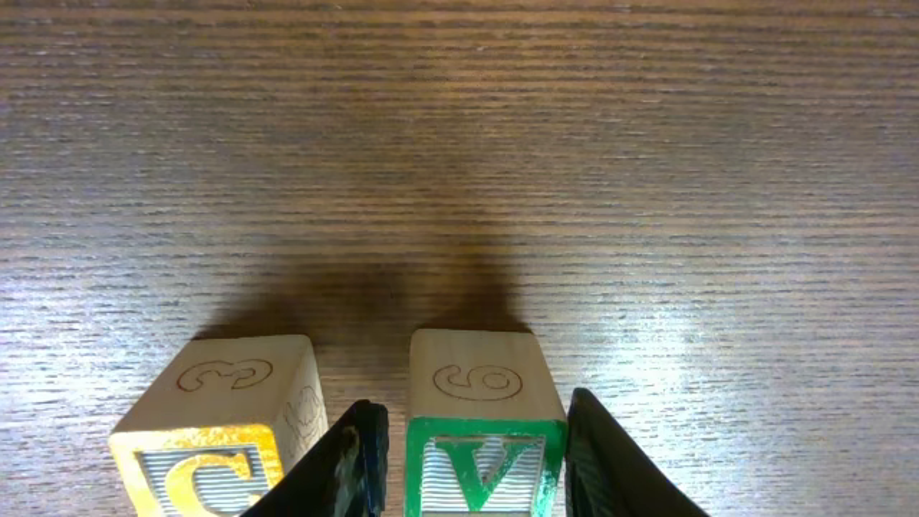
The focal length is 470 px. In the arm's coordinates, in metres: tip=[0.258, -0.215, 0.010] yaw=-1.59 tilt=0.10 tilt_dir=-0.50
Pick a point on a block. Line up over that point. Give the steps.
Block: at (486, 431)
Spot straight below the gripper: (455, 424)
Offset right in the image ≈ 0.006 m
Offset up in the image ≈ 0.007 m
Image right, in the arm's axes = (cos(yaw), sin(yaw)) = (cos(-1.59), sin(-1.59)) = (-0.019, -1.000)
Image up, in the arm's axes = (-sin(yaw), cos(yaw)) = (1.000, -0.019)
Move = offset right × image right + offset up × image up = 0.006 × (-0.019, -1.000) + 0.007 × (1.000, -0.019) = (0.007, -0.006) m
Goal = tip + move = (0.258, -0.215) + (0.007, -0.006) = (0.265, -0.221) m
Distance to move = √(0.007² + (-0.006)²) = 0.009 m
Lined up to begin with (within 0.02 m)? 0.009 < 0.02, so yes
